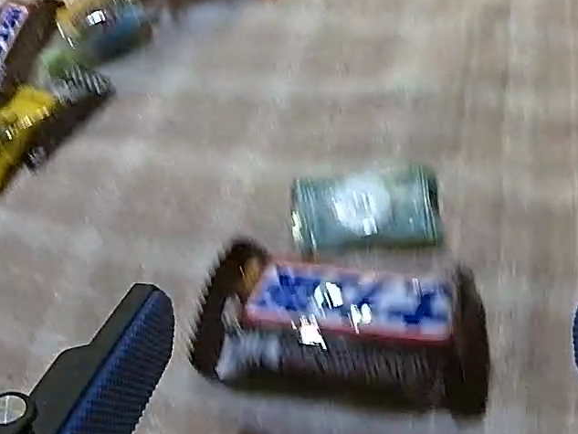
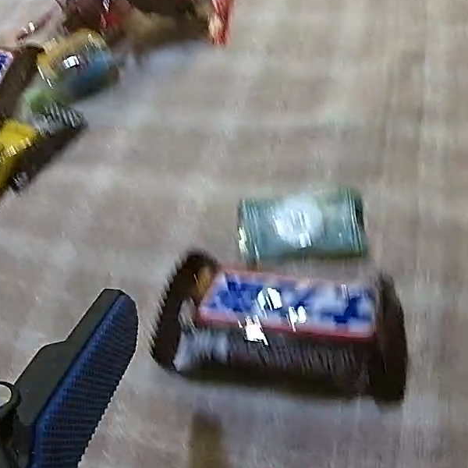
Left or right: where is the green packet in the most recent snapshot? right
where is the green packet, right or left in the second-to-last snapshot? right
